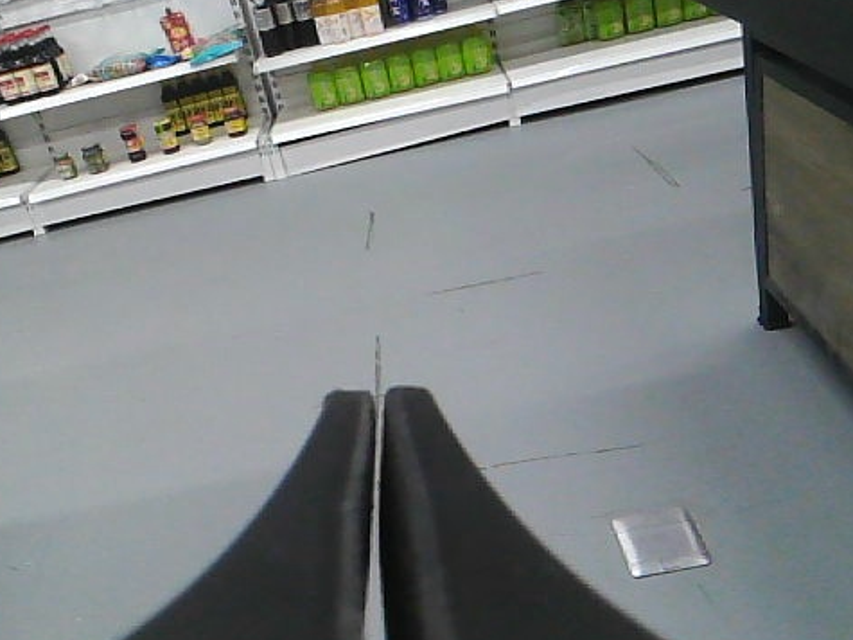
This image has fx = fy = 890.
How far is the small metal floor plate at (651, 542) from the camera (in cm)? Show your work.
Real size: about 11.4 cm
Endpoints: (622, 548), (698, 533)
Size in pixels = sqrt((698 - 622)^2 + (548 - 533)^2) = 77 px
Depth = focal length * real size / size in pixels = 890 * 11.4 / 77 = 131.8 cm
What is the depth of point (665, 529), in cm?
134.5
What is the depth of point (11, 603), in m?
1.531
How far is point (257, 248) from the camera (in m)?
2.728
